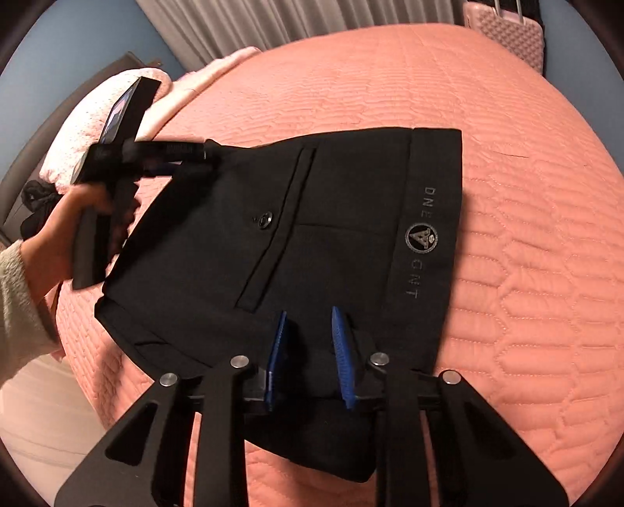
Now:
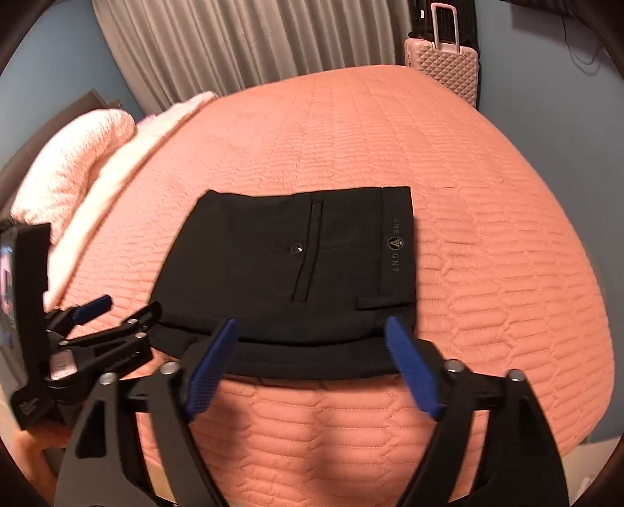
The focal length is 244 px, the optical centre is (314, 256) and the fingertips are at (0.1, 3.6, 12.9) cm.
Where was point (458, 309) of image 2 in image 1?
[509, 365]
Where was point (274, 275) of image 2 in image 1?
[229, 260]
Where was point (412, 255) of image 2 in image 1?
[451, 254]
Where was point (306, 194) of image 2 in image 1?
[300, 137]
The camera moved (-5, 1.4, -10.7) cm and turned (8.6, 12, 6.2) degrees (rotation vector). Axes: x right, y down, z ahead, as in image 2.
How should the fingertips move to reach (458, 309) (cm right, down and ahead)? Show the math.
Same point in image 1: (509, 365)
Lens distortion: too large to triangulate
Depth by eye ≈ 21.9 cm
Right of the camera ≈ 15.2 cm
Down from the camera ≈ 5.6 cm
From the fingertips = (right, down, depth) - fingertips = (15.2, 5.6, 21.9) - (0.1, 3.6, 12.9) = (15.1, 2.0, 9.0) cm
Between the fingers? no
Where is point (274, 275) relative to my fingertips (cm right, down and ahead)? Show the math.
Same point in image 1: (229, 260)
Lens distortion: small
With the camera's turn undone = (229, 260) rotated by (-8.6, -12, -6.2) degrees = (167, 313)
Disparity in x = 167 - 274 = -107 px
Pixels from centre = 167 - 314 = -147 px
Depth = (focal length * move right - pixels from centre * move ahead) / disparity = (244 * (-5) - (-147) * (-10.7)) / (-107) = (-1220 - 1572.9) / (-107) = -2792.9 / (-107) = 26.1 cm
Right of the camera = (x - centre x) * depth / focal length = (274 - 314) * 26.1 / 244 = -4.3 cm
Down from the camera = (y - centre y) * depth / focal length = (275 - 256) * 26.1 / 244 = 2.0 cm
From the fingertips = (right, down, depth) - fingertips = (-4.3, 2.0, 26.1) - (0.1, 3.6, 12.9) = (-4.4, -1.6, 13.2) cm
Between the fingers? no
